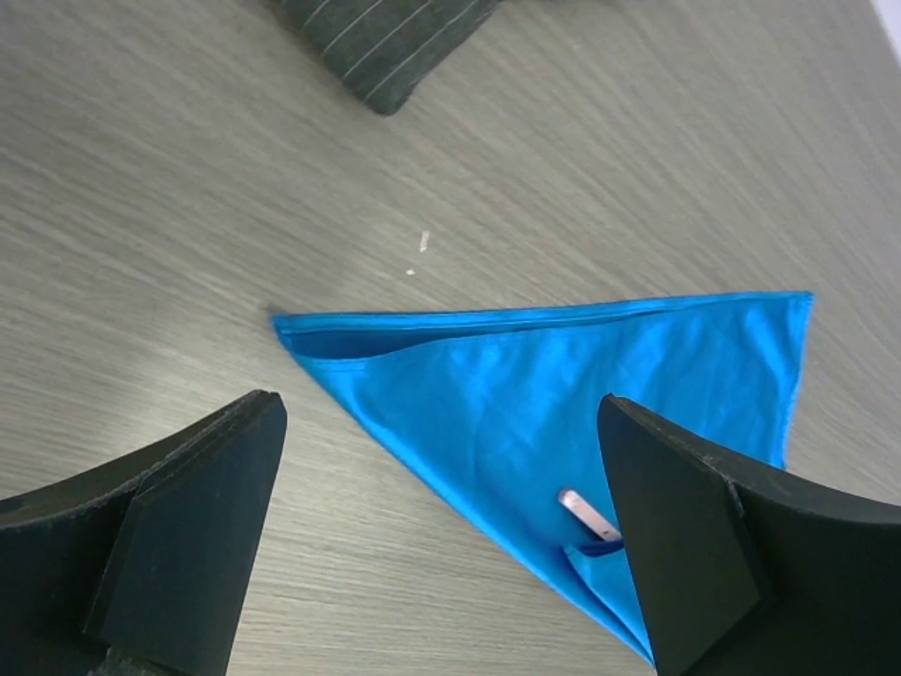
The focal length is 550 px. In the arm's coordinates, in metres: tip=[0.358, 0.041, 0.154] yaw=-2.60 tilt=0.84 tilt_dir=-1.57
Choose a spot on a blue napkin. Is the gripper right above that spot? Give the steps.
Blue napkin: at (483, 400)
Going straight down, the gripper lands at: (300, 333)
Gap right in the picture ≈ 0.110 m
Gap up in the picture ≈ -0.051 m
Picture right, in the arm's axes = (cos(yaw), sin(yaw)) = (cos(-2.60), sin(-2.60)) = (-0.857, -0.516)
Picture up, in the arm's axes = (-sin(yaw), cos(yaw)) = (0.516, -0.857)
Move = gap right · picture right + gap up · picture up = 0.110 · (-0.857, -0.516) + (-0.051) · (0.516, -0.857) = (-0.121, -0.013) m
New position = tip + move = (0.358, 0.041) + (-0.121, -0.013) = (0.237, 0.028) m
Distance to move = √((-0.121)² + (-0.013)²) = 0.122 m
Lined up (within 0.02 m)? 0.122 ≥ 0.02, so no
